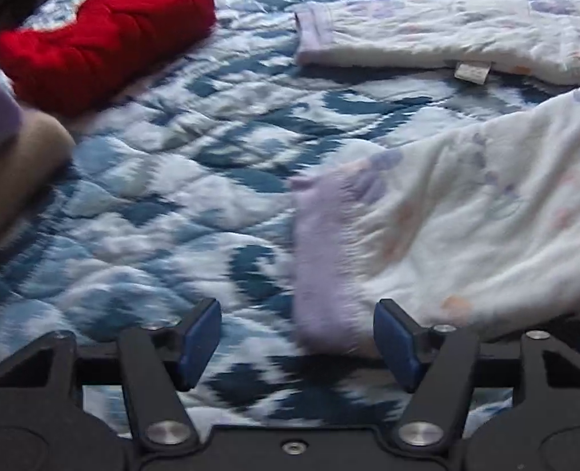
pixel column 11, row 168 depth	24.6 cm
line length the red knit @ column 103, row 35 to the blue patterned quilt @ column 190, row 196	18.5 cm
the blue patterned quilt @ column 190, row 196 vs the red knit @ column 103, row 35 nearer	The blue patterned quilt
closest between pixel column 142, row 395 and pixel column 459, row 264	Pixel column 142, row 395
sensor-to-pixel column 270, row 360 distance	17.9 cm
camera depth of pixel column 217, row 249	21.9 cm
depth at pixel column 345, row 106	27.0 cm
depth at pixel column 399, row 136	24.5 cm
